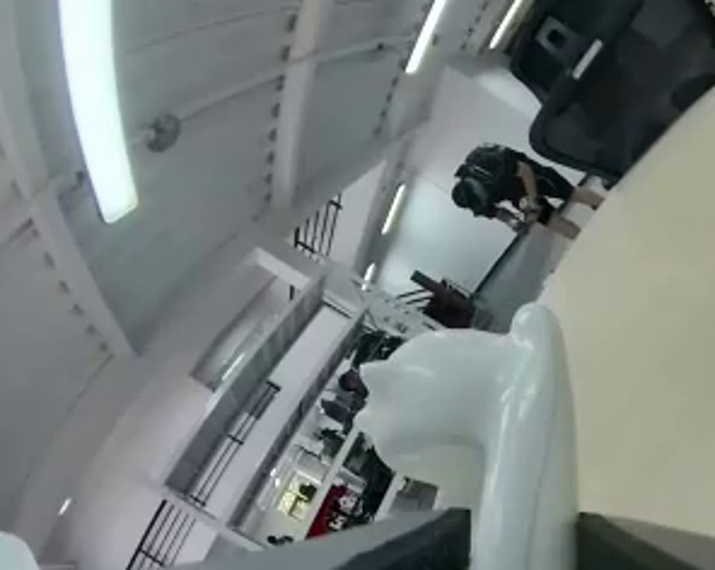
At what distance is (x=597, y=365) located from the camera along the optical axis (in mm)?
372

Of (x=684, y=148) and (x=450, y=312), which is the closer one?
(x=684, y=148)

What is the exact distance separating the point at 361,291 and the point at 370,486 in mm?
1570

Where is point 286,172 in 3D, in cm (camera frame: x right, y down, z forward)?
(-64.4, -96.3, 339.4)

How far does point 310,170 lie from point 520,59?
337.5cm

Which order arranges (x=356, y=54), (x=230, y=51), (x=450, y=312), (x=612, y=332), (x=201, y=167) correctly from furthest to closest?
(x=450, y=312)
(x=356, y=54)
(x=201, y=167)
(x=230, y=51)
(x=612, y=332)

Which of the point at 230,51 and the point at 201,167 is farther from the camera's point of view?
the point at 201,167

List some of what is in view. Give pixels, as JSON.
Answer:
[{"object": "soap dish", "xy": [508, 433]}]

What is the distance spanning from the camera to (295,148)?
318.2 centimetres

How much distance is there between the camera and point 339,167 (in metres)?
4.221

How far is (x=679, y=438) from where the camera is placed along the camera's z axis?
0.179m

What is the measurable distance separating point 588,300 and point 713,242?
10.80 inches

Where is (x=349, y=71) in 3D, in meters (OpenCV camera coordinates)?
(-0.194, -1.941, 3.357)

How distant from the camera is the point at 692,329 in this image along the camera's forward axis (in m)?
0.230

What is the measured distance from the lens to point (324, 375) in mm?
2700

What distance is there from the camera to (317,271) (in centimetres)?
337.9

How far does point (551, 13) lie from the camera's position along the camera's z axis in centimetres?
57.2

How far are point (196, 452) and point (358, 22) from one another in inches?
131.72
